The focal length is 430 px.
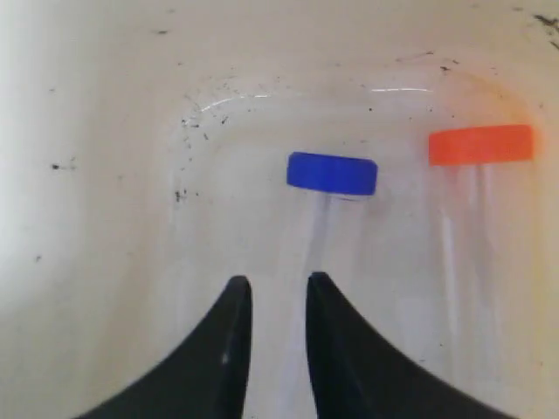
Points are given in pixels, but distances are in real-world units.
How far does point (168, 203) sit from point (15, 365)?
3.40 inches

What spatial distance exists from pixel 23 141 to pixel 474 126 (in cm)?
16.6

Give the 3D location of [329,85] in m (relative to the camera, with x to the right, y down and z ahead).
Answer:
(0.023, -0.046, 0.190)

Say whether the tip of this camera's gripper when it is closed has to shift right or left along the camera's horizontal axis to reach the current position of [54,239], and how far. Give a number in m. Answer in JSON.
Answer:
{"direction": "left", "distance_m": 0.072}

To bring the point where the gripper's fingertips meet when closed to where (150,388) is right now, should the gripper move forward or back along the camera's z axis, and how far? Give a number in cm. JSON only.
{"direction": "back", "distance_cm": 5.2}

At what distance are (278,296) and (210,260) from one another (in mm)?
36

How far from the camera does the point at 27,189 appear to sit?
0.425 ft

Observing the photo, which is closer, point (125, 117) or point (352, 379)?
point (352, 379)

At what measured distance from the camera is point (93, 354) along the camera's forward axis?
16.3 cm

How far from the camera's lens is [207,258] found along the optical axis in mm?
200

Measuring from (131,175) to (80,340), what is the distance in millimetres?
66

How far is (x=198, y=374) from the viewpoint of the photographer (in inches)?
2.87

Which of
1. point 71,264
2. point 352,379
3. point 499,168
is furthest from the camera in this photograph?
point 499,168

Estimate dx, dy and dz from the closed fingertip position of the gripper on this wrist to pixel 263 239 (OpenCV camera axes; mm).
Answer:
(-6, -10, 77)

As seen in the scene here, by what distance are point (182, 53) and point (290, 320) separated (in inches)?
4.82

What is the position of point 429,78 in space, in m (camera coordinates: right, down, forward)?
(0.063, -0.047, 0.180)

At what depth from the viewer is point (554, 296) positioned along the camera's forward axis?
17.5cm

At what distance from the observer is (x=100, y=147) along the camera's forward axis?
0.529 feet

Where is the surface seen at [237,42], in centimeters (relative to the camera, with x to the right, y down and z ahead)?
(-1.5, -5.4, 15.5)

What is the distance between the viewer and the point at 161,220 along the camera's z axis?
0.195 m

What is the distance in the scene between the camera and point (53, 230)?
0.141 m

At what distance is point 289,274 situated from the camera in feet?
0.643

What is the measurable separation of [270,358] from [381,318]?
5.4 cm

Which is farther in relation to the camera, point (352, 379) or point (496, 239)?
point (496, 239)

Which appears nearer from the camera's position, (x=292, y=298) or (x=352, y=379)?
(x=352, y=379)

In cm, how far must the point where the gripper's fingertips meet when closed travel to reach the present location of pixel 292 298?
7.8

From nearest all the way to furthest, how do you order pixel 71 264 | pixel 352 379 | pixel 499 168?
pixel 352 379 < pixel 71 264 < pixel 499 168
